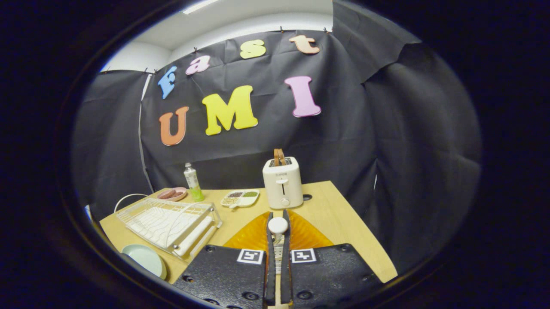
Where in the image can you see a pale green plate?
[144,260]

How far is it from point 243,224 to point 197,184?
350 millimetres

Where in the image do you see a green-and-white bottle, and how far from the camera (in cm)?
(193, 182), 54.7 cm

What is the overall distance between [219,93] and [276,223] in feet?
2.929

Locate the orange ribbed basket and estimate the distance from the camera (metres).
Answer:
(252, 237), 0.085 metres

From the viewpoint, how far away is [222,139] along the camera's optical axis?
760mm

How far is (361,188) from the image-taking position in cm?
74.8

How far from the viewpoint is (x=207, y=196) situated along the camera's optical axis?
61.4 cm

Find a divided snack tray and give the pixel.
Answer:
[239, 198]

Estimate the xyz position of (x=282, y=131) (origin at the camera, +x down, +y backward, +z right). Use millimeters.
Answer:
(-165, -745, 19)

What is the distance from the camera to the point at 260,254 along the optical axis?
0.196 ft

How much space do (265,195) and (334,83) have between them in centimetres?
81.0

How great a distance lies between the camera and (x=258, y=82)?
70.5 centimetres

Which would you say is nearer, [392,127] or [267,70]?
[392,127]

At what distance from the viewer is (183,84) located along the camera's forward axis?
2.294 feet

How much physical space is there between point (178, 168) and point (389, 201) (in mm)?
1370

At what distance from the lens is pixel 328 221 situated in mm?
338

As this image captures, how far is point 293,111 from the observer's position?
0.722m

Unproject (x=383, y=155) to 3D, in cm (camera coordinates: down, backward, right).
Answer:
(-2.0, -60.8, 57.8)

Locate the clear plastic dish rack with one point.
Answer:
(169, 221)

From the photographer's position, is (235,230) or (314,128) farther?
(314,128)

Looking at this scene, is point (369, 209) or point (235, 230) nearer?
point (235, 230)

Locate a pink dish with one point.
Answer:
[172,194]
